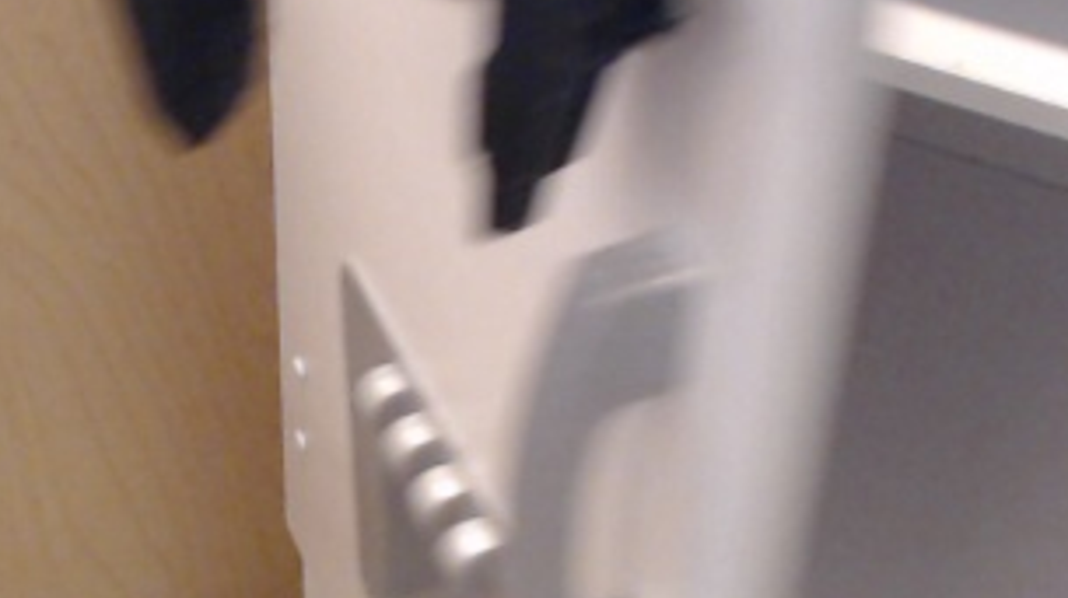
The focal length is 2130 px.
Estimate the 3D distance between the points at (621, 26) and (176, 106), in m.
0.08
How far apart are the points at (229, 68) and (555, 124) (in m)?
0.07
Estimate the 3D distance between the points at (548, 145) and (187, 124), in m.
0.07
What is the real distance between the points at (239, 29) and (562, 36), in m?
0.08
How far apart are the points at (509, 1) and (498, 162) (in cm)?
3.0
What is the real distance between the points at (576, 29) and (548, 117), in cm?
1.6
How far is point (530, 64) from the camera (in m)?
0.32
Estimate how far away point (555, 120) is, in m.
0.32
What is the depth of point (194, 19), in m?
0.35
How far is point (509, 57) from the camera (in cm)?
31.9
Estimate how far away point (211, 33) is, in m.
0.36
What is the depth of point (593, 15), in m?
0.32
